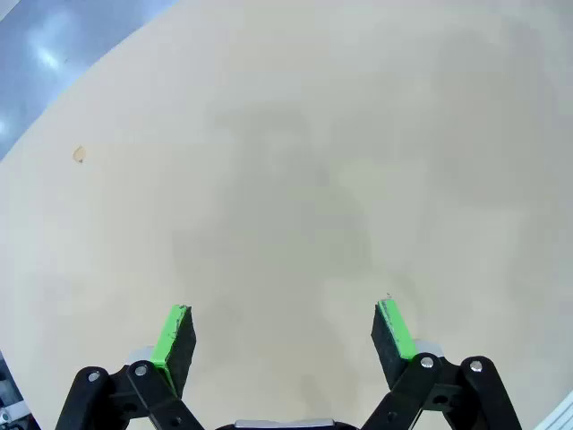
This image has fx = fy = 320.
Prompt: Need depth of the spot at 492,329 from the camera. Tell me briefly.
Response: In this image, the depth of the spot at 492,329 is roughly 0.23 meters.

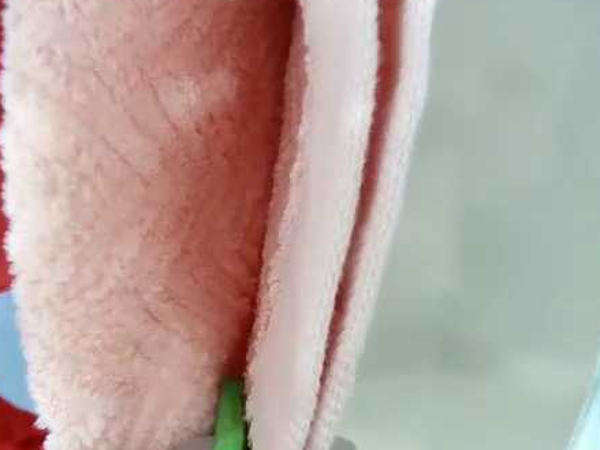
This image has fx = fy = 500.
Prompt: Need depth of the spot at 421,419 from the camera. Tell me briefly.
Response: In this image, the depth of the spot at 421,419 is roughly 0.52 meters.

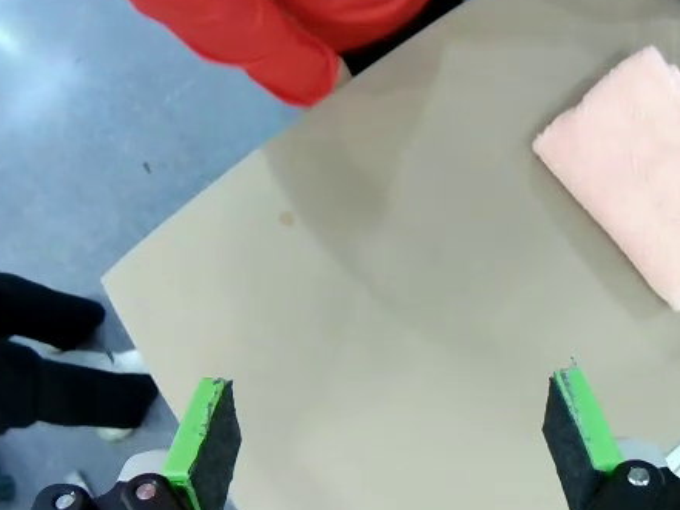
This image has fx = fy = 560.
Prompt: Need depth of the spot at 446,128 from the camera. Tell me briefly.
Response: In this image, the depth of the spot at 446,128 is roughly 0.66 meters.

